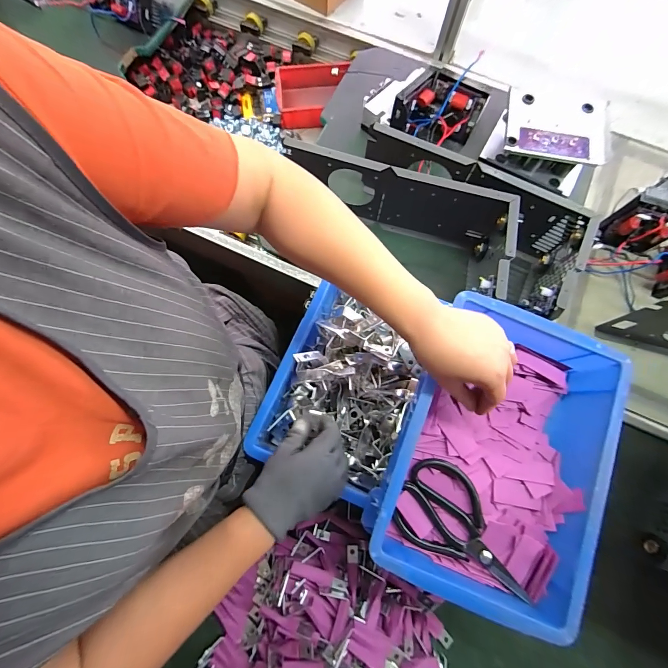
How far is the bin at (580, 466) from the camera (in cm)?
36.5
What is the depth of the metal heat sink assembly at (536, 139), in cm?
69.4
